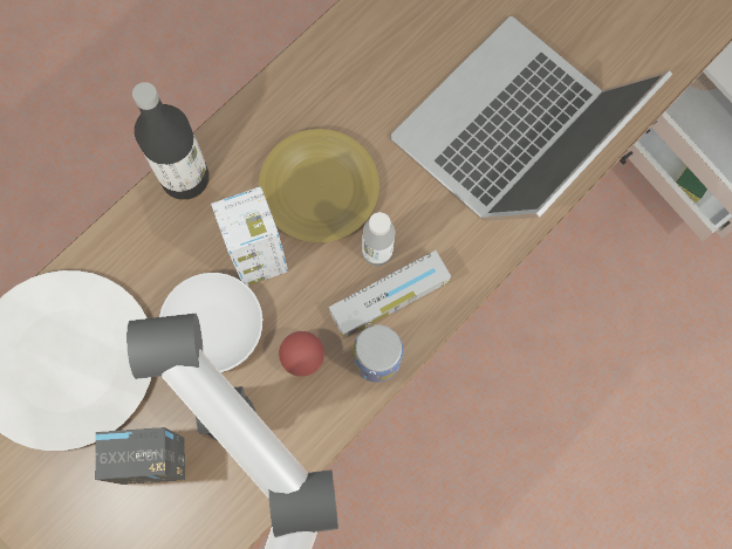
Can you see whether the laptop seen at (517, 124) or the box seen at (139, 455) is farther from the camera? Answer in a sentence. Between the laptop seen at (517, 124) and the box seen at (139, 455), the greater distance from the camera belongs to the laptop.
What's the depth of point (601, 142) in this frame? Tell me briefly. The range from the camera to point (601, 142) is 1.35 m.
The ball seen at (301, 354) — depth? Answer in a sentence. The image puts the ball seen at (301, 354) at a depth of 1.38 m.
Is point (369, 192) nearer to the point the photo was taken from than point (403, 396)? Yep.
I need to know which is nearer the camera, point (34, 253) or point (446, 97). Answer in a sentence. Comparing point (34, 253) with point (446, 97), the nearer to the camera is point (446, 97).
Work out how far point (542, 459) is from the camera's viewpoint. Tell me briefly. Measured from the camera, point (542, 459) is 2.19 m away.
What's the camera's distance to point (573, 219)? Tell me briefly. Point (573, 219) appears at a camera distance of 2.34 m.
